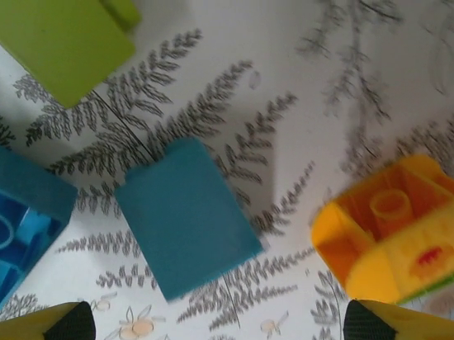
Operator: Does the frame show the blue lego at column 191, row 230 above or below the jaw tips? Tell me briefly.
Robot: The blue lego at column 191, row 230 appears above the jaw tips in the frame.
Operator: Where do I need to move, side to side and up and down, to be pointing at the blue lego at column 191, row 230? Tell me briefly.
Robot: Move the gripper 0.3 inches left and 0.9 inches up.
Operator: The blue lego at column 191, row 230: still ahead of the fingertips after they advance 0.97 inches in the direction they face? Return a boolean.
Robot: False
